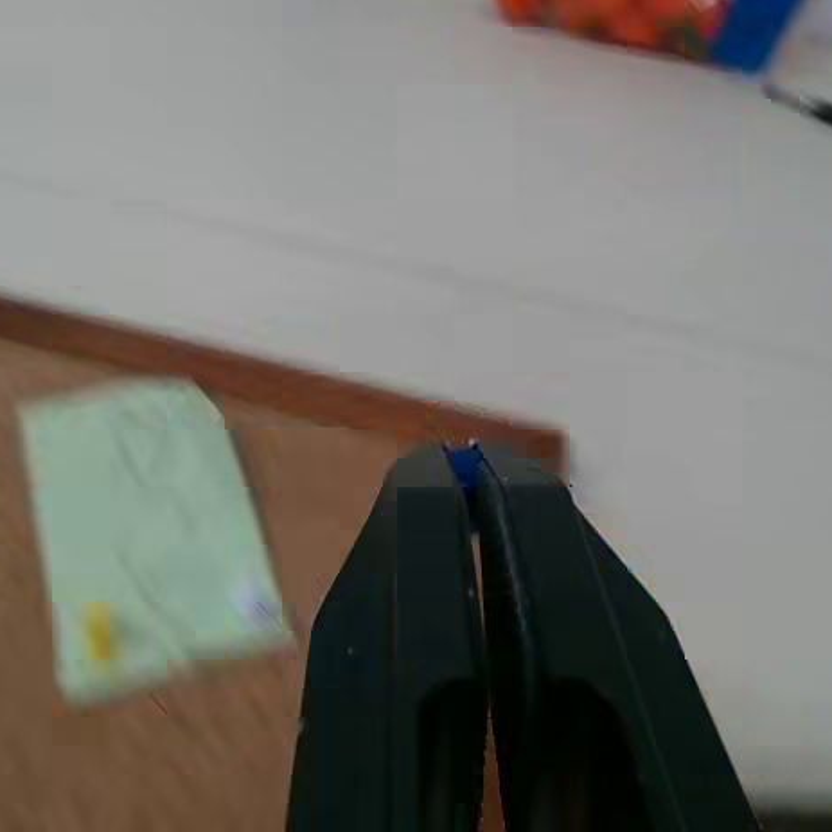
### If the yellow pushpin at column 103, row 638 were slid straight up to the top edge of the photo, would it still be in the right half?
no

### The yellow pushpin at column 103, row 638 would fall on which page of a book spread, right or left, if the image is printed mirrored?
right

